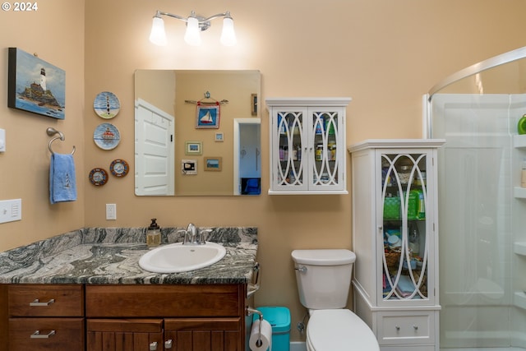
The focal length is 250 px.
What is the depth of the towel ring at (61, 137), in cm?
148.0
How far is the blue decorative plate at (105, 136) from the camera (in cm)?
175.6
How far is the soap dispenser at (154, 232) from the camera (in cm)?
164.7
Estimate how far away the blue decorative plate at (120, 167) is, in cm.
175.7
